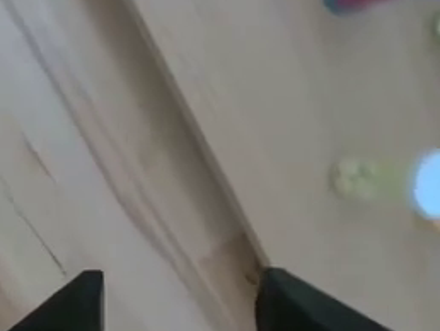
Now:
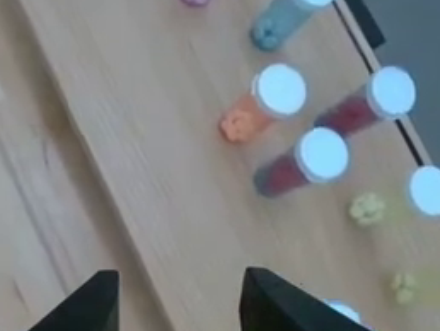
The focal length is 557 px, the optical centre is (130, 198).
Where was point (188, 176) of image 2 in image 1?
out of view
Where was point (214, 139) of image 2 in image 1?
out of view
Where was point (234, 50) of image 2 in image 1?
out of view
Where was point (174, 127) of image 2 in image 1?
out of view
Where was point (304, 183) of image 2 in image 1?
out of view
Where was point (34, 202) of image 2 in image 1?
[40, 38]
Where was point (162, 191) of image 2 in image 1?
[208, 15]
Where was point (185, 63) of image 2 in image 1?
out of view
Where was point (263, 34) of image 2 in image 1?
out of view
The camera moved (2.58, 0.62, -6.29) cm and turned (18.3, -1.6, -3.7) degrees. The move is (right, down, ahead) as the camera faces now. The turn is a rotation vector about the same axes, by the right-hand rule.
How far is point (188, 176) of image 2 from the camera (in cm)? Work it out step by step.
Match in image 1: out of view, so can't triangulate
Depth by eye ≈ 32.7 cm
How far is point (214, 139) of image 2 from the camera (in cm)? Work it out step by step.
Match in image 1: out of view, so can't triangulate
Depth by eye ≈ 33.5 cm
